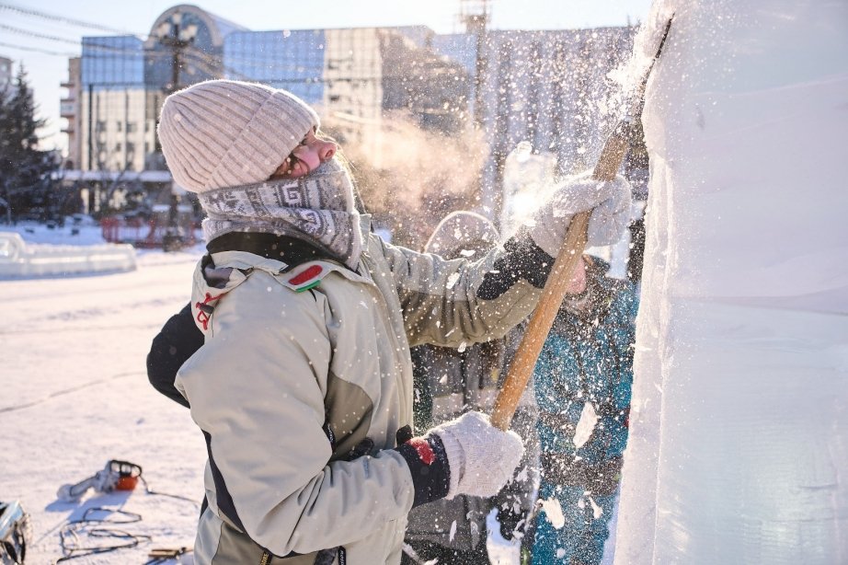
The estimated distance from the patterned knit scarf seen at (x=292, y=210) to the white work glove seen at (x=578, y=201) is 0.42m.
The span of the pom-pom-less knit hat along its longest direction is 0.22m.
Measured across, the white work glove seen at (x=578, y=201) comes to 0.11m.
The real-world distance between the wooden tool handle seen at (x=555, y=288) and the pom-pom-less knit hat seen at (x=230, y=133) is approximately 0.51m.
Tip to tip, the wooden tool handle seen at (x=555, y=288) measures about 0.48m.
